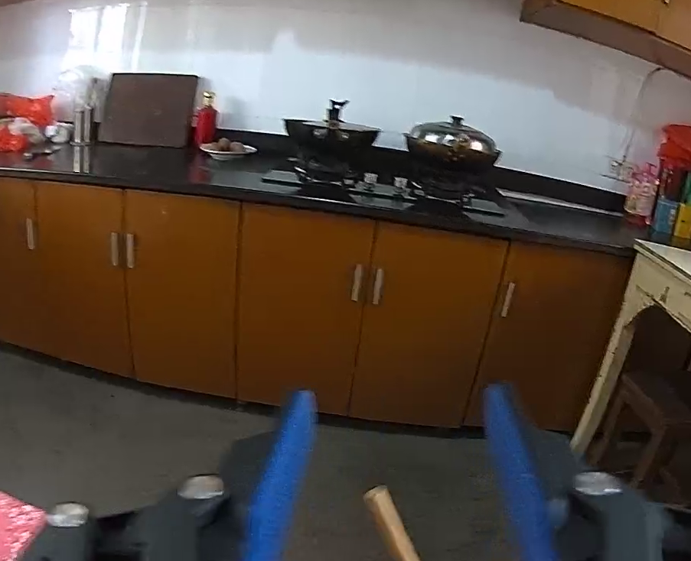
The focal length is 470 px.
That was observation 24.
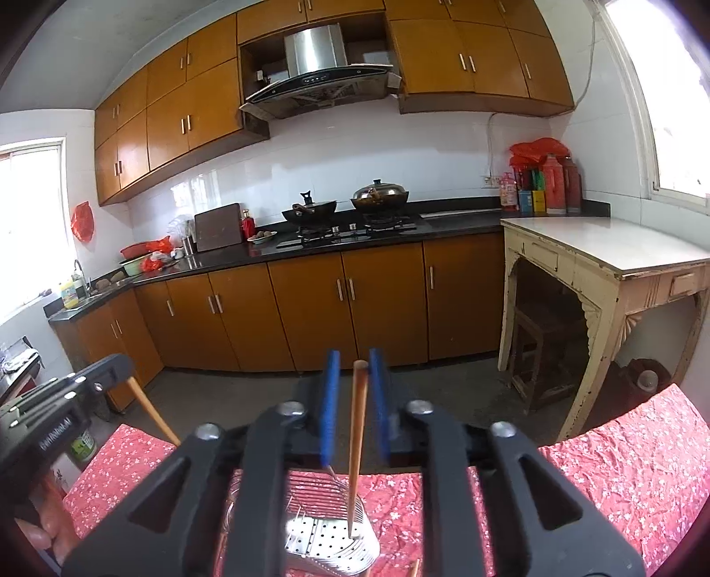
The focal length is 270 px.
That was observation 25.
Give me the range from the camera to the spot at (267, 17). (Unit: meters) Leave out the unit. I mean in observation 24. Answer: 1.59
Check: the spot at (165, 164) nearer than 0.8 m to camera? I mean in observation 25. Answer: no
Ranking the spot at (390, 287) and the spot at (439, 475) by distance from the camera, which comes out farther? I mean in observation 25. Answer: spot at (390, 287)
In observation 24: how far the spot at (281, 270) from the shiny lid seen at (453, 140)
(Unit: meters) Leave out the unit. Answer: 0.64
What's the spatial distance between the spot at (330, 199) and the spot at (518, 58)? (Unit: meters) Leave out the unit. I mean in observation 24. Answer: 0.98
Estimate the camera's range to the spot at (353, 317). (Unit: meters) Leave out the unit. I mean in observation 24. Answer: 1.37
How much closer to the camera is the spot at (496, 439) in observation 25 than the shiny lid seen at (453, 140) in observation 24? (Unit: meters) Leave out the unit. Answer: 1.30
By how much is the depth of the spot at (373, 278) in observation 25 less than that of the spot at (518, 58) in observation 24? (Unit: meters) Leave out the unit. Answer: 0.30
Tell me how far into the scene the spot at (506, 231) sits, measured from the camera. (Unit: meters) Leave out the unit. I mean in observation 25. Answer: 1.06
